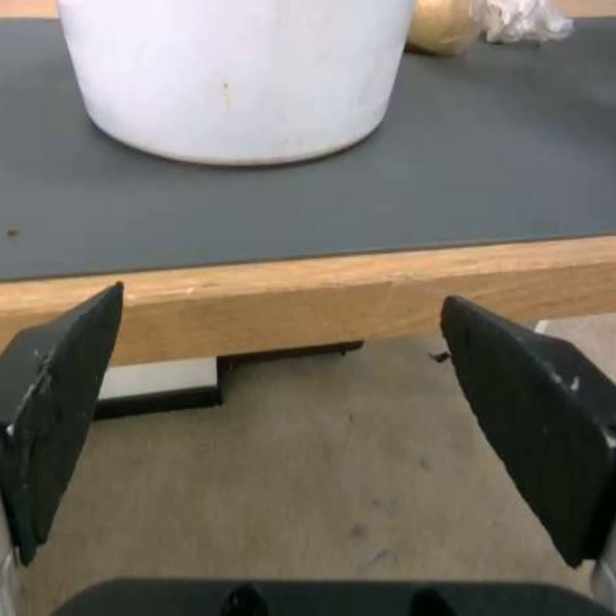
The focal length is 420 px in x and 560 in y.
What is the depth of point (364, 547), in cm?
85.4
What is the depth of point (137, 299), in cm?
14.4
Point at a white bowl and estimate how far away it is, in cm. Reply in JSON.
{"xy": [219, 82], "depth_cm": 17.3}
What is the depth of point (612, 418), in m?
0.08
